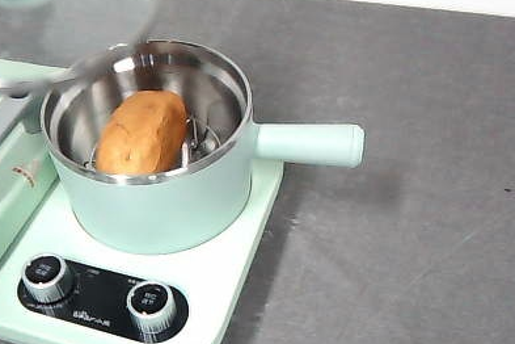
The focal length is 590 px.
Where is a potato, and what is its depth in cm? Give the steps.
Position in the image: (142, 138)
Edges: (102, 132), (185, 132)
Apparent size = 185 - 102 = 83 px
Physical size: about 6.4 cm
Depth = focal length * physical size / apparent size = 590 * 6.4 / 83 = 45.5 cm
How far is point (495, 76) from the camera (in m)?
0.641
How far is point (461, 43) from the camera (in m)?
0.681
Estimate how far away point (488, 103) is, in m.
0.617
